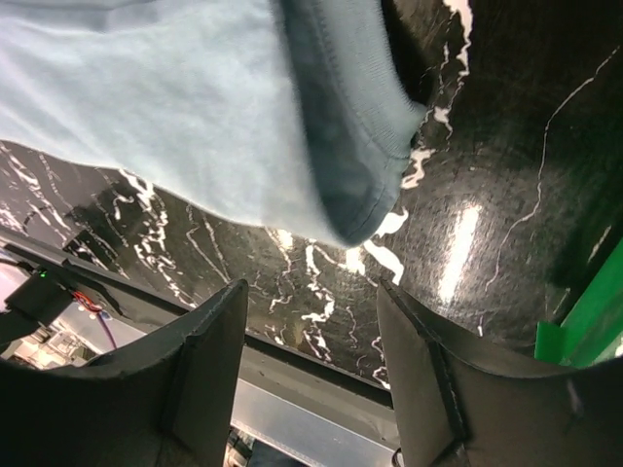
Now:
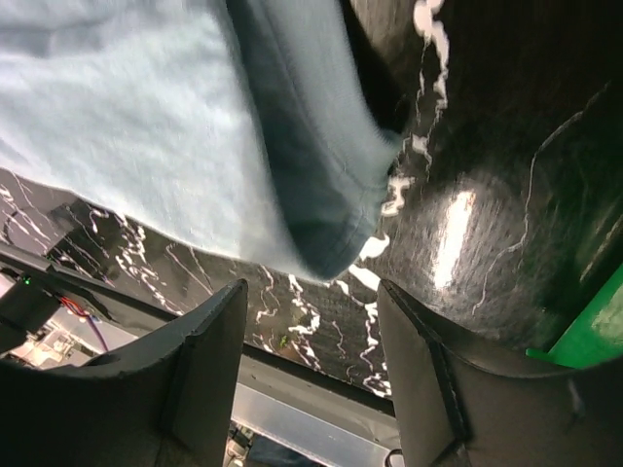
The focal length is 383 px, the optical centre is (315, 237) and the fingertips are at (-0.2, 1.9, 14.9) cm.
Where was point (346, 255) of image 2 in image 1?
[367, 226]
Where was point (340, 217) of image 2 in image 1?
[363, 189]
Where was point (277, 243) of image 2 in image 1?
[308, 204]
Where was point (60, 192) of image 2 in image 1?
[92, 172]
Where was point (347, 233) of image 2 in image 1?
[369, 205]
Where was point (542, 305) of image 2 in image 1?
[553, 279]
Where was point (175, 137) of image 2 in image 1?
[215, 107]
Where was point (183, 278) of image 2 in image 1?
[200, 266]
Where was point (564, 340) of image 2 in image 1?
[574, 311]
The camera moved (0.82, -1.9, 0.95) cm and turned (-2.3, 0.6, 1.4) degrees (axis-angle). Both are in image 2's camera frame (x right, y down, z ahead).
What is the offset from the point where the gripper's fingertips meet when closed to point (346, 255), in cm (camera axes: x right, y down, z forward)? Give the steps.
Match in image 1: (367, 226)
Lens distortion: small
Corrected for the turn = (367, 226) rotated by (2.3, -0.6, -1.4) degrees = (363, 209)
Disparity in y = 209 − 255 = -46 px
Pixels from centre = 209 − 237 = -28 px
Depth = (focal length × move down − pixels from centre × move ahead) ÷ disparity = (383 × (-1.9) − (-28) × 0.95) ÷ (-46) = (-727.7 − (-26.6)) ÷ (-46) = -701.1 ÷ (-46) = 15.2 cm
Right of the camera = (x − centre x) × depth ÷ focal length = (346 − 315) × 15.2 ÷ 383 = 1.2 cm
Down from the camera = (y − centre y) × depth ÷ focal length = (255 − 237) × 15.2 ÷ 383 = 0.7 cm
From the fingertips = (right, down, depth) − fingertips = (1.2, 0.7, 15.2) − (-0.2, 1.9, 14.9) = (1.4, -1.2, 0.3) cm
Between the fingers? maybe
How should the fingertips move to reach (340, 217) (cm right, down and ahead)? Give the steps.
Match in image 1: (363, 189)
Lens distortion: small
Corrected for the turn = (363, 189) rotated by (2.3, -0.6, -1.4) degrees = (358, 172)
Disparity in y = 172 − 217 = -45 px
Pixels from centre = 172 − 237 = -65 px
Depth = (focal length × move down − pixels from centre × move ahead) ÷ disparity = (383 × (-1.9) − (-65) × 0.95) ÷ (-45) = (-727.7 − (-61.75)) ÷ (-45) = -665.95 ÷ (-45) = 14.8 cm
Right of the camera = (x − centre x) × depth ÷ focal length = (340 − 315) × 14.8 ÷ 383 = 1.0 cm
Down from the camera = (y − centre y) × depth ÷ focal length = (217 − 237) × 14.8 ÷ 383 = -0.8 cm
From the fingertips = (right, down, depth) − fingertips = (1.0, -0.8, 14.8) − (-0.2, 1.9, 14.9) = (1.2, -2.7, -0.1) cm
Between the fingers? no
